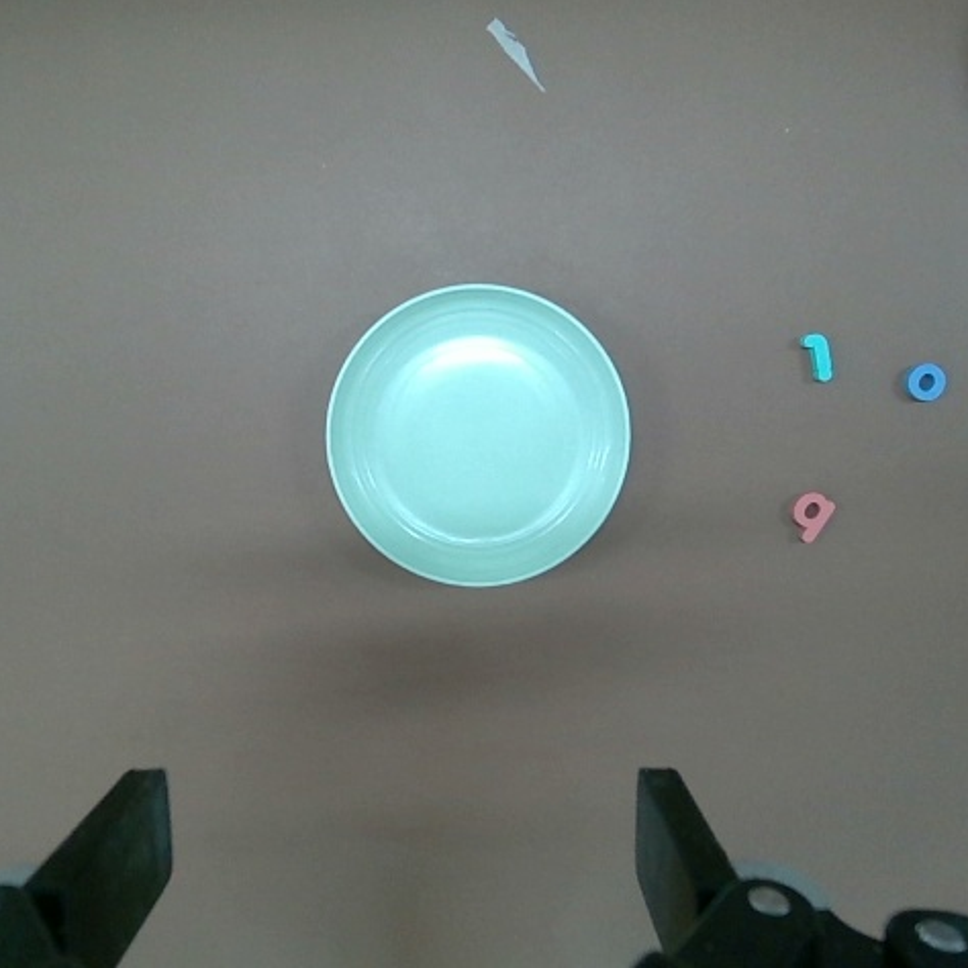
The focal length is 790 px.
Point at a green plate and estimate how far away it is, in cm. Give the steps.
Location: (478, 417)
Opposite edges: (327, 436), (630, 436)
Apparent size = 630 - 327 = 303 px
Real size ~ 19.7 cm
Depth = focal length * real size / apparent size = 790 * 19.7 / 303 = 51.4 cm
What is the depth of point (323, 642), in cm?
56.3
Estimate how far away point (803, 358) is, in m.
0.530
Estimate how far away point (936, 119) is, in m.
0.506
